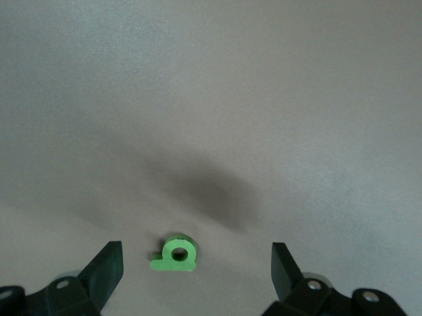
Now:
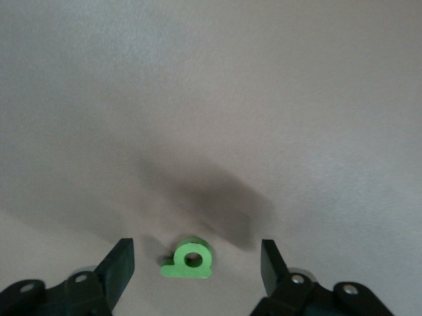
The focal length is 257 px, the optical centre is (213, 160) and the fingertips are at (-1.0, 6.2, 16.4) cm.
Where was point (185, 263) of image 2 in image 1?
[172, 257]
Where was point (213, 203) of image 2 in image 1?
[204, 196]
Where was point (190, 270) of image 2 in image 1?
[176, 263]
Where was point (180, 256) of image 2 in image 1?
[168, 251]
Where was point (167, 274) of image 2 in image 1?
[156, 267]
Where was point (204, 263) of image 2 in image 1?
[189, 257]
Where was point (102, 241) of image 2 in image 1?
[97, 233]
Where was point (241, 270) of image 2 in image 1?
[223, 264]
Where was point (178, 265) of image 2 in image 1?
[166, 259]
